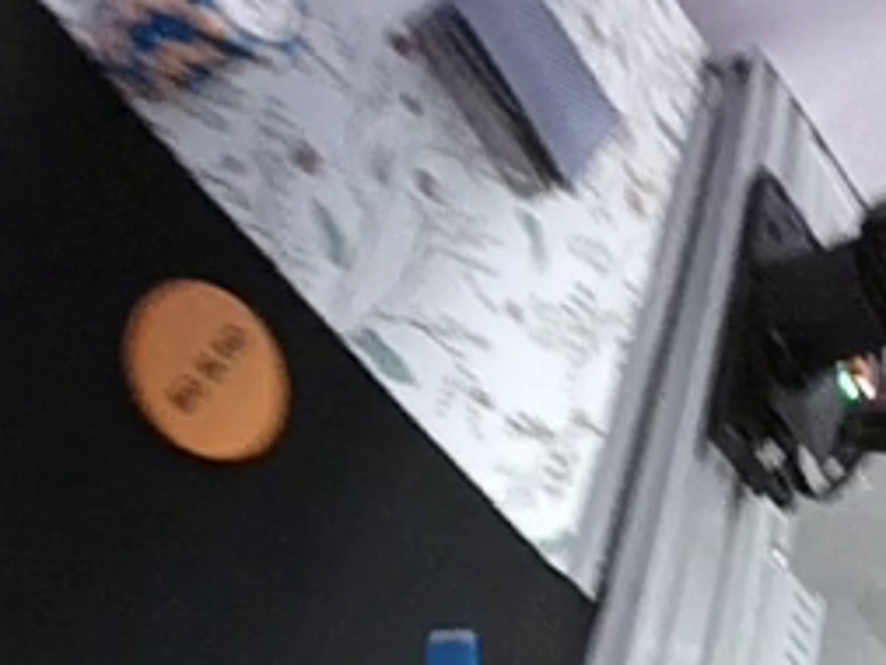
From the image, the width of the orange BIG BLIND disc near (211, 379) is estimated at 5.3 centimeters.
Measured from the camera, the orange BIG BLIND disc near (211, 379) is 31.3 centimeters away.
